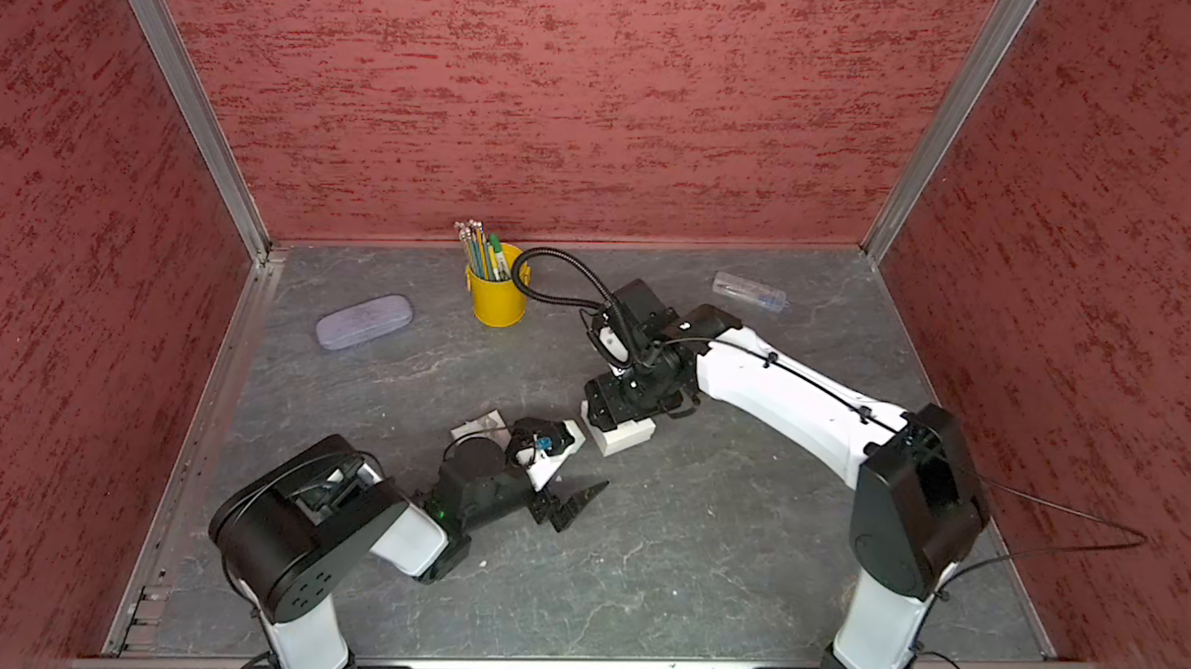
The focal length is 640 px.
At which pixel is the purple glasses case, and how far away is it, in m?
(361, 320), 1.074 m
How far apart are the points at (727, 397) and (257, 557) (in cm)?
42.3
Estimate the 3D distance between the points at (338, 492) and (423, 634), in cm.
35.9
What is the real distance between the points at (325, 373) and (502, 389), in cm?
29.3
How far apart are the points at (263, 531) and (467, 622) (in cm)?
42.2
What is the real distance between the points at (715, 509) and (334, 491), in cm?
57.4
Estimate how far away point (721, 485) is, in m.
0.937
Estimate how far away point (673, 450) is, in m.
0.971
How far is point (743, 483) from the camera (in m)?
0.940
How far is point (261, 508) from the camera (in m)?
0.494
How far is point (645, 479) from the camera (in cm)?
94.0
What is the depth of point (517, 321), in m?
1.122
